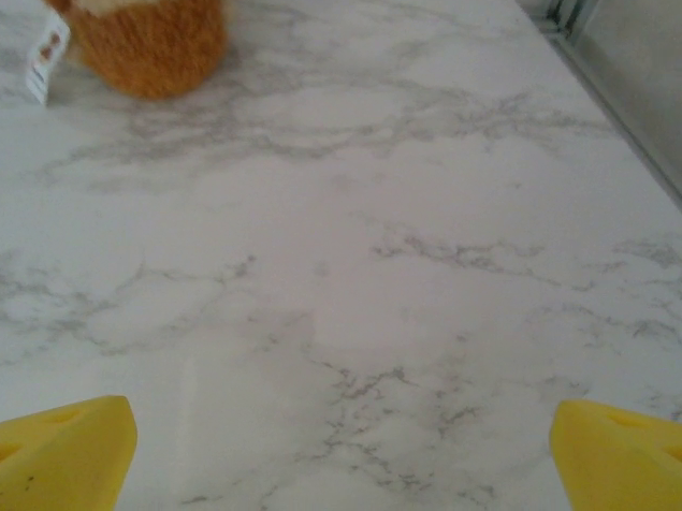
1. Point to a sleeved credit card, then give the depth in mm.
I don't see the sleeved credit card anywhere in the frame.
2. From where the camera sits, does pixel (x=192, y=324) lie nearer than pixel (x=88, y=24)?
yes
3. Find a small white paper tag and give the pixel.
(x=42, y=61)
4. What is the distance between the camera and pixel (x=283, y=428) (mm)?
approx. 167 mm
